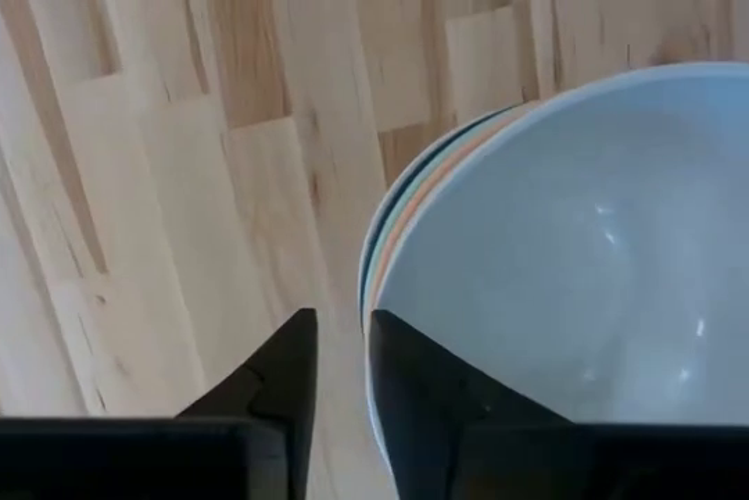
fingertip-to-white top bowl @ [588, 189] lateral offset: 8.1 cm to the right.
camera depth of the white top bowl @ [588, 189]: 14.5 cm.
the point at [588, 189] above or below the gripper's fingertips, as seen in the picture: Above.
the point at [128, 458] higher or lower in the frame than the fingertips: Lower.
